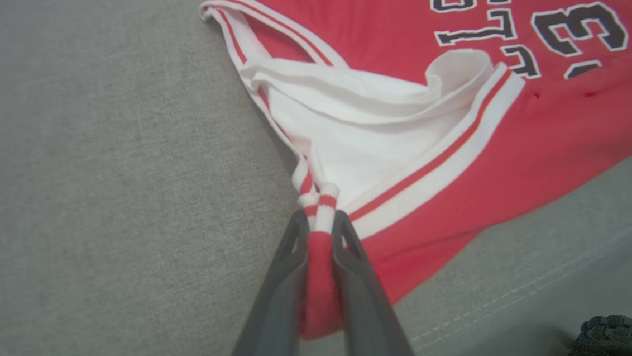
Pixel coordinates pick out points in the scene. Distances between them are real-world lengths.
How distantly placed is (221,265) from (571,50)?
0.256 meters

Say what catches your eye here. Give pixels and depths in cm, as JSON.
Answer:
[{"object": "garment", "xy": [470, 124], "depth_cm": 12.9}, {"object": "grey padded table", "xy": [108, 180], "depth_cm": 13.0}]

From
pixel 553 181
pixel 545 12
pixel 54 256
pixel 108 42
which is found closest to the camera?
pixel 54 256

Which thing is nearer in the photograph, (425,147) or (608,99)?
(425,147)

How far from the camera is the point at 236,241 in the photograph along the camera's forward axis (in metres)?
0.125

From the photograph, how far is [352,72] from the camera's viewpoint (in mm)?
142

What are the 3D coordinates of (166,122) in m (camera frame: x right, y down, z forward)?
(-0.076, -0.028, 0.142)

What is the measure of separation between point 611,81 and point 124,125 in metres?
0.290

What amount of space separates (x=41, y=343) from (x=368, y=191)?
0.150 m

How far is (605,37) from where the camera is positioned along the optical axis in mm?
181

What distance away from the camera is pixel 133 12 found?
0.175 m

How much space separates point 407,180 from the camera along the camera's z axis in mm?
119

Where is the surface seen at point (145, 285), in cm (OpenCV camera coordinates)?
(-7.4, 4.7, 11.6)

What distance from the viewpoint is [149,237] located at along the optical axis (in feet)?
0.403

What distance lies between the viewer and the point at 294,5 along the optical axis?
17.3cm

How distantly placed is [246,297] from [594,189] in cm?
20.2

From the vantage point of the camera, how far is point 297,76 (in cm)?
13.8
